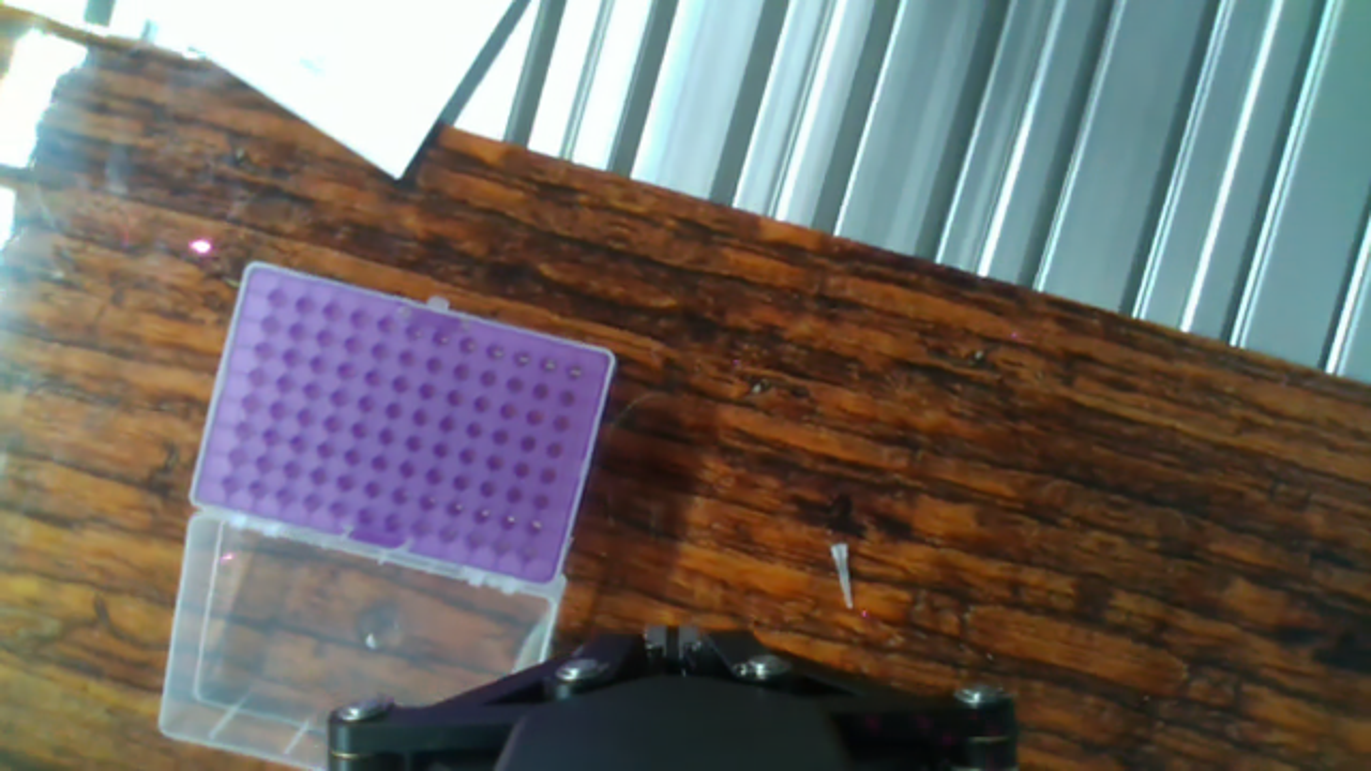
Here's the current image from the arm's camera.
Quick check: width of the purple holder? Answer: approximately 0.080 m
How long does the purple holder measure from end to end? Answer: approximately 0.123 m
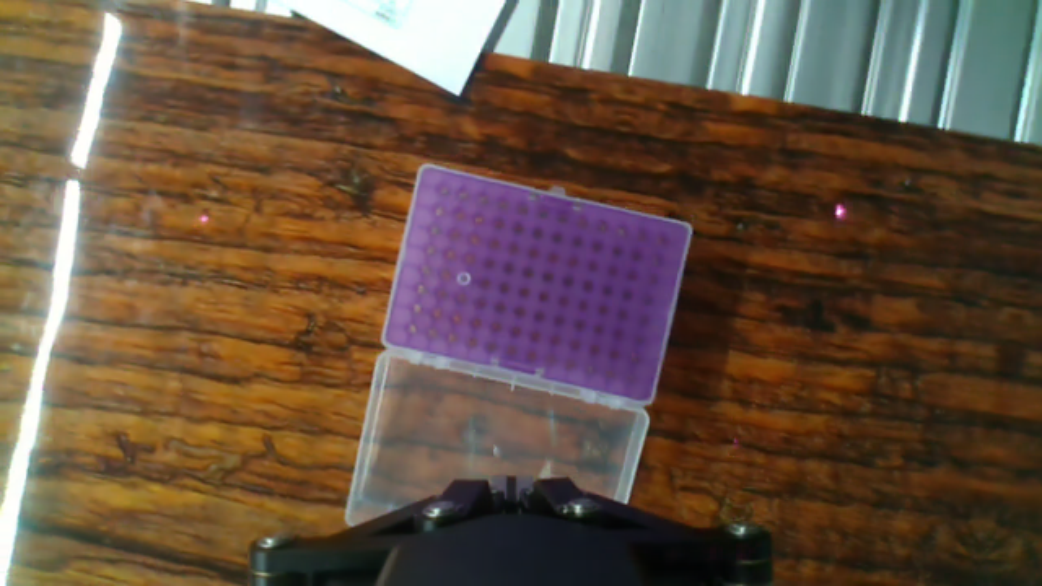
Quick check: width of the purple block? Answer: approximately 0.078 m
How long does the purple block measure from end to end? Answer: approximately 0.121 m
